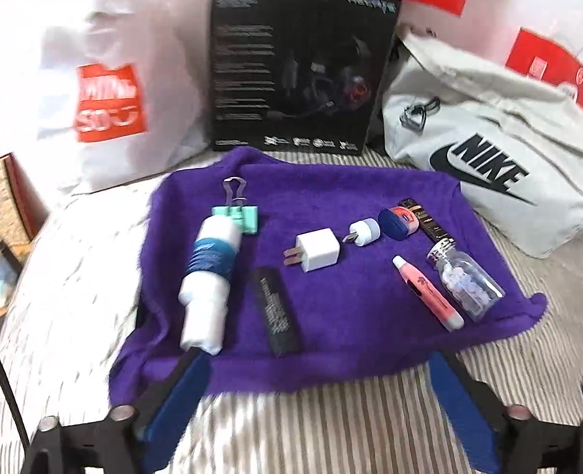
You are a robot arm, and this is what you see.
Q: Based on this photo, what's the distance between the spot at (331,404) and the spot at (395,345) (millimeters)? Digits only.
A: 63
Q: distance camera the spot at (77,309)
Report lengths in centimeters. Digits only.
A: 22.3
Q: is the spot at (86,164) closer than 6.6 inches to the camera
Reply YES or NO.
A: NO.
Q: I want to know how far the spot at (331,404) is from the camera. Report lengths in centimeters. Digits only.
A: 18.8
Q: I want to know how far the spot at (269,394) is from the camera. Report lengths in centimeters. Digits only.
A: 19.0
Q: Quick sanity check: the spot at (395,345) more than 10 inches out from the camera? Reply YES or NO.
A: NO.
